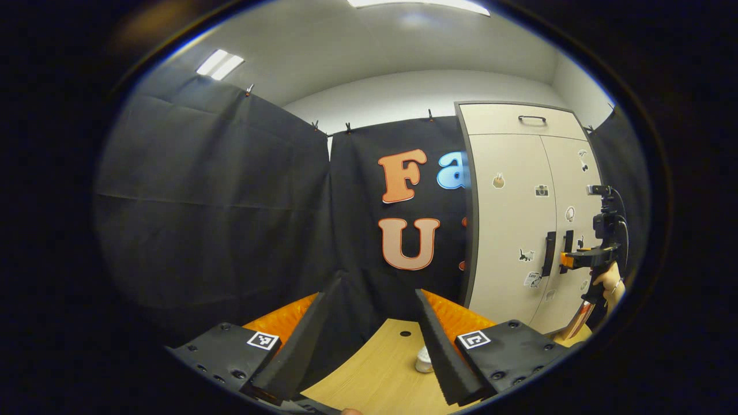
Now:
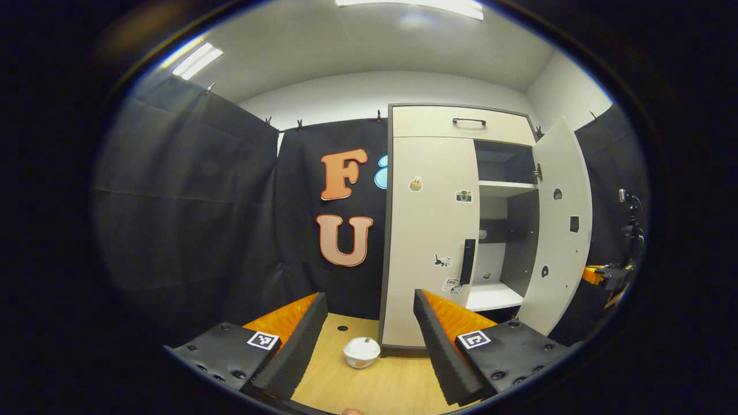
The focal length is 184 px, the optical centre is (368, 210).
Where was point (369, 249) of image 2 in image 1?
[435, 251]
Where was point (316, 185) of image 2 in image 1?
[375, 189]
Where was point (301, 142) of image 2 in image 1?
[352, 145]
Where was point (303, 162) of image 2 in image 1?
[358, 165]
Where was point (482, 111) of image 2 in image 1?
[539, 108]
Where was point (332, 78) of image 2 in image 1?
[365, 82]
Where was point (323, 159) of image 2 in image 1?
[380, 161]
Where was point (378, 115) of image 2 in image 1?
[430, 115]
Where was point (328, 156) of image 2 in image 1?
[386, 158]
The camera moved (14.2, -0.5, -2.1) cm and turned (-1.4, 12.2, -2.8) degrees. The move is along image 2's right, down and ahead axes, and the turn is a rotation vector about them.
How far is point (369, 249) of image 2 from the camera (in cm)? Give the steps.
In image 1: (435, 251)
Lens distortion: too large to triangulate
Estimated depth ≈ 100.5 cm
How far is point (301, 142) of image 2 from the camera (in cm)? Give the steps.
In image 1: (352, 145)
Lens distortion: too large to triangulate
Estimated depth ≈ 115.1 cm
